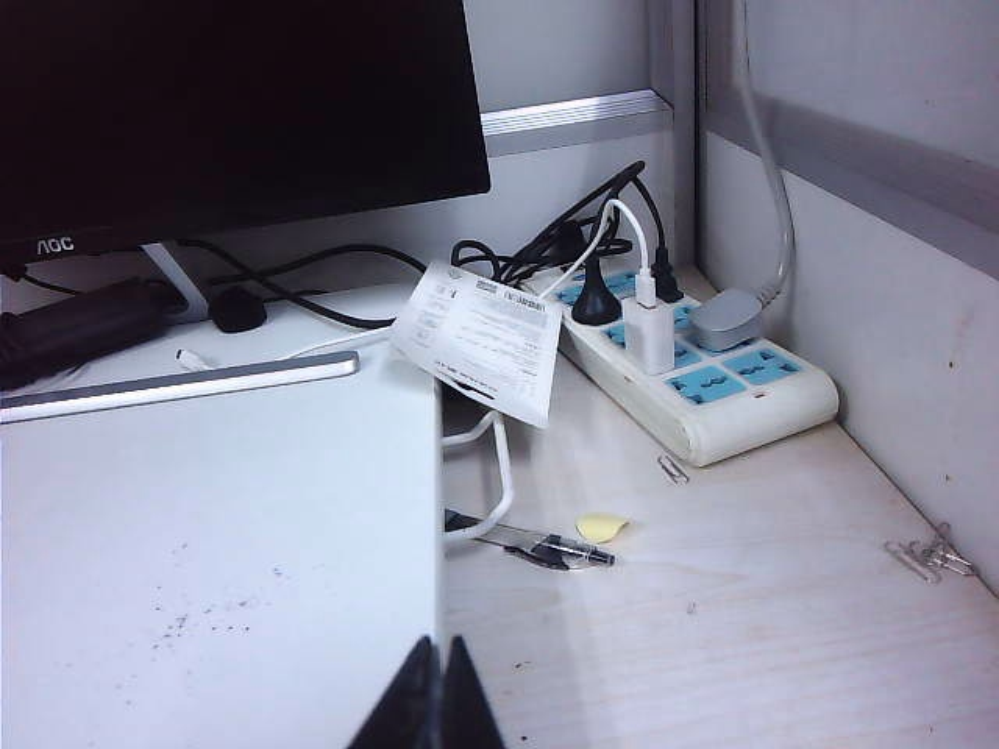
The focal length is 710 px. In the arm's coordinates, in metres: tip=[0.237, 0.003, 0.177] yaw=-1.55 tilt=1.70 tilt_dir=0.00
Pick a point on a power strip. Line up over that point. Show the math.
Power strip: pixel (687, 367)
Going straight down, the gripper lands: below the picture
Error right in the picture ~ 0.098 m
Error up in the picture ~ 0.327 m
Picture right, in the arm's axes = (cos(yaw), sin(yaw)) = (cos(-1.55), sin(-1.55)) = (0.021, -1.000)
Picture up, in the arm's axes = (-sin(yaw), cos(yaw)) = (1.000, 0.021)
Move = error right * picture right + error up * picture up = 0.098 * (0.021, -1.000) + 0.327 * (1.000, 0.021) = (0.329, -0.091) m
Target = tip + move = (0.237, 0.003) + (0.329, -0.091) = (0.566, -0.088) m
Length of the move = sqrt(0.329**2 + (-0.091)**2) = 0.341 m
Already lined up (within 0.02 m)? 0.341 >= 0.02, so no
